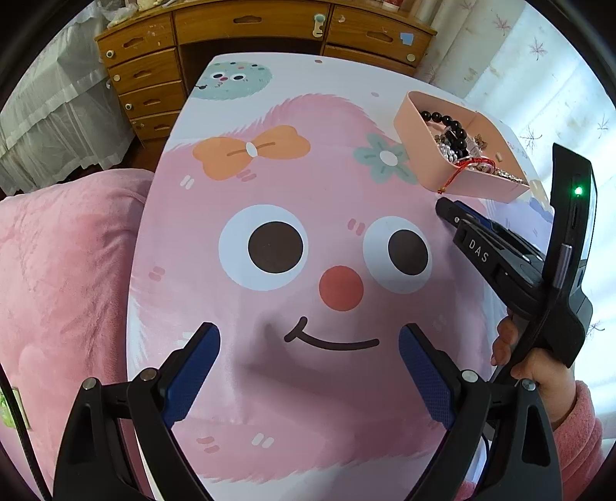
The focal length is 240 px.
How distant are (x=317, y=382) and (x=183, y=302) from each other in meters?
0.112

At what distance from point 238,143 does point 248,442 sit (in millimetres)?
256

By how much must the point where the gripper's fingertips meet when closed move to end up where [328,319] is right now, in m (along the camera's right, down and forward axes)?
(0.016, 0.007, 0.036)

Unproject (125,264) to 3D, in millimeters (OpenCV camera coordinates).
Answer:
(-324, 5, 334)

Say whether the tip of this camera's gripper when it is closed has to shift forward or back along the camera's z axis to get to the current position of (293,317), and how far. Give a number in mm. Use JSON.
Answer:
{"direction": "forward", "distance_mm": 34}

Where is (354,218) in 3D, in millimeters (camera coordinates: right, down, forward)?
(39, -36, 194)

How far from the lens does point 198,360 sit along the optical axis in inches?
3.54

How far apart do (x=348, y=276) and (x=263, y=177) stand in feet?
0.360

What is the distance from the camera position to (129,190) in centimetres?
34.5

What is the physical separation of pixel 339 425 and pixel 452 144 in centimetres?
31.2

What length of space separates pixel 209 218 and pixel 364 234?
0.415ft

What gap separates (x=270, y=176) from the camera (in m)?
0.195

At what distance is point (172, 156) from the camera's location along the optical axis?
0.625 feet

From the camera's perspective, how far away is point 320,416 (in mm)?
145

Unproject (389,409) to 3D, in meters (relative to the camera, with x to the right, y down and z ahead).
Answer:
(0.065, 0.115, 0.151)

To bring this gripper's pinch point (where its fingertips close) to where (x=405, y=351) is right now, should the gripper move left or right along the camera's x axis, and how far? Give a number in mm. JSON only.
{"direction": "right", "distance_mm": 49}

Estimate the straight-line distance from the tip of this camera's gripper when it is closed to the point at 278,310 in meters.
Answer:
0.039

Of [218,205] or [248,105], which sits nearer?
[218,205]

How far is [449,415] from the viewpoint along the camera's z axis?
0.059 m

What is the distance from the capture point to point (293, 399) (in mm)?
147

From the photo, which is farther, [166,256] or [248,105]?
[248,105]

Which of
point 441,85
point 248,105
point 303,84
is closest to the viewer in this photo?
point 248,105

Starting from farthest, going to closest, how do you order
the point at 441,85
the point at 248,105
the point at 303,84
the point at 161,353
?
the point at 441,85
the point at 303,84
the point at 248,105
the point at 161,353

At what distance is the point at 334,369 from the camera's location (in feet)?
0.514

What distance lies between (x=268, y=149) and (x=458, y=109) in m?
0.270

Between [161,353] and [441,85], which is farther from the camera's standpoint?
[441,85]

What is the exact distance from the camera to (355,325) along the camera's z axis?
16.8 centimetres
